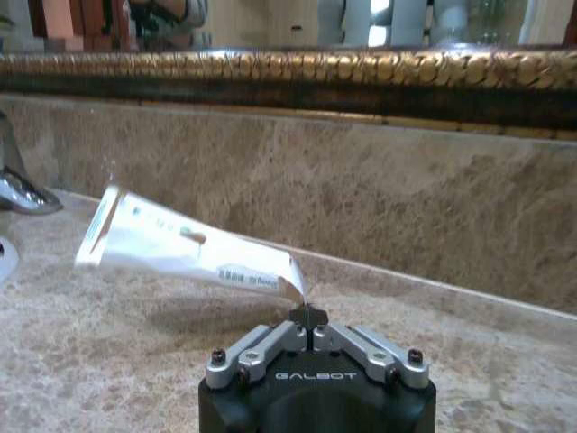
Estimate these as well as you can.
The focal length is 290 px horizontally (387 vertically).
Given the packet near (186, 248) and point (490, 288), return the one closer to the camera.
The packet near (186, 248) is the nearer one.
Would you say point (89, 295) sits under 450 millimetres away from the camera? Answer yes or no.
Yes.
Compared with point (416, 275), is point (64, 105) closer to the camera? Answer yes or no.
No.
